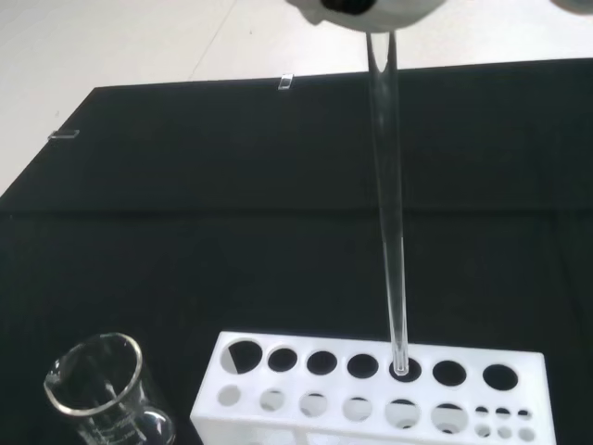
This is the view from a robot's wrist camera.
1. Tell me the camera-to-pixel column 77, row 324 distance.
Approx. 581 millimetres.
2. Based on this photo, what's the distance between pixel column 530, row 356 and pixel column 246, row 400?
Approx. 193 millimetres.
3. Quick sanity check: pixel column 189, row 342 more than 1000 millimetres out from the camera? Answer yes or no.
No.
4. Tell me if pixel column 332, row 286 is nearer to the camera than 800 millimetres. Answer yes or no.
Yes.
